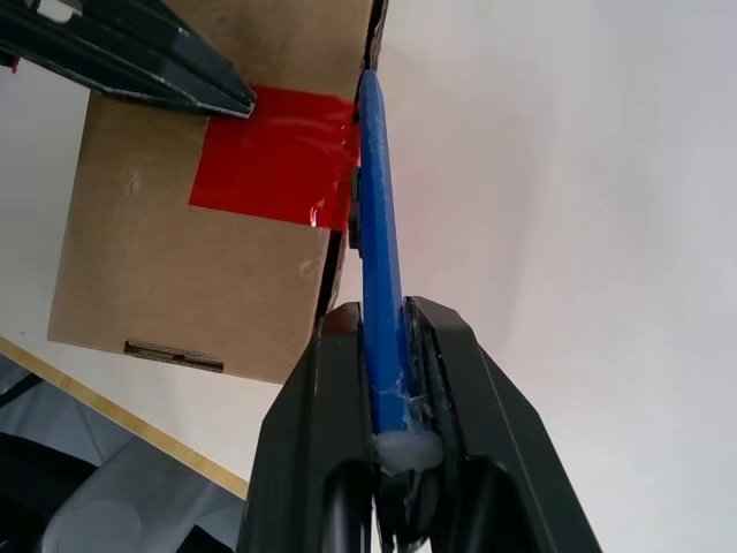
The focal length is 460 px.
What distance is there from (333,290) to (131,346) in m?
0.065

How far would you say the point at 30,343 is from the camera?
224 millimetres

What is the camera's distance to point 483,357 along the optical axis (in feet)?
0.235

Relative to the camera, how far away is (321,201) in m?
0.138

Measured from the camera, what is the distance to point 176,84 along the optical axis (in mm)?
122

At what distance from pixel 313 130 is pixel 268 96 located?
18 mm

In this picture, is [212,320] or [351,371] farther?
[212,320]

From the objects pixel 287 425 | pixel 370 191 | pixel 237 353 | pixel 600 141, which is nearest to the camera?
pixel 287 425

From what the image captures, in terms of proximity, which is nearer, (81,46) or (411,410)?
(411,410)

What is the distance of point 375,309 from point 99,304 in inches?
4.13

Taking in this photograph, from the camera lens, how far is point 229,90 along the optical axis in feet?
0.439

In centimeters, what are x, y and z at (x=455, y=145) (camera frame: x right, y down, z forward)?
(4.6, -6.2, 21.7)

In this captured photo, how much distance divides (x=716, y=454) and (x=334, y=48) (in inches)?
10.09

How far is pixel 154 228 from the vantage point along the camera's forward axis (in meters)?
0.140

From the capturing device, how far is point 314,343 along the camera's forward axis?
0.243 feet

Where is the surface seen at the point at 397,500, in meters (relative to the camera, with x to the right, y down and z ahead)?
(0.005, 0.031, 0.061)

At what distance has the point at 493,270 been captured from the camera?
0.218m

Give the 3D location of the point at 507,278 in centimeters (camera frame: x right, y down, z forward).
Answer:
(7.1, 0.2, 21.8)

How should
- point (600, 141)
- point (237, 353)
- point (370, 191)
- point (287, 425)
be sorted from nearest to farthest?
point (287, 425), point (370, 191), point (237, 353), point (600, 141)

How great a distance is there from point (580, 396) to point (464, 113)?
0.149m

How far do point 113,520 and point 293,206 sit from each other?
0.360 metres

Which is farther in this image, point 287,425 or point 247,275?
point 247,275

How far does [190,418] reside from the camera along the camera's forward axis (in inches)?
8.93
